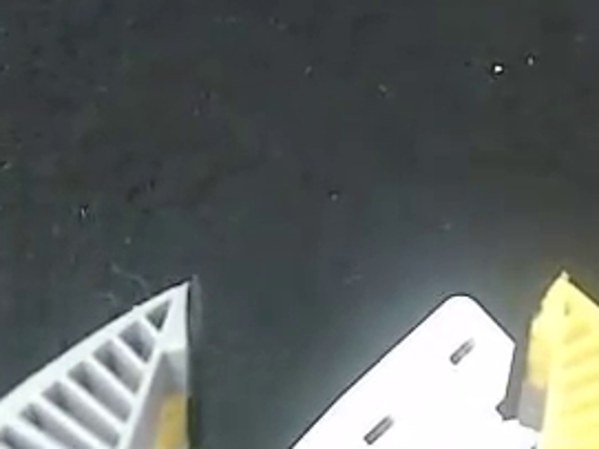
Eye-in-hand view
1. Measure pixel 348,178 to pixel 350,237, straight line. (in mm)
14 mm
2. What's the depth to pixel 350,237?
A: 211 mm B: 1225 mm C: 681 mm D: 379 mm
A
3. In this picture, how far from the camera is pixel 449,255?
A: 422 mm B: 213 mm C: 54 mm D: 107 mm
B
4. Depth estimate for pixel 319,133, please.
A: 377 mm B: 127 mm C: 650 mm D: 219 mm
D
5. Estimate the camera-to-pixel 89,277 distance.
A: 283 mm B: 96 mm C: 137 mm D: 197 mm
D
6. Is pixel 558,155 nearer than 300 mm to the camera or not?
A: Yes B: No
A
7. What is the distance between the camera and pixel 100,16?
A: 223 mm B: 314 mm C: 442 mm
A
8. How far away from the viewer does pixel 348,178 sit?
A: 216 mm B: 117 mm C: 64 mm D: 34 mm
A
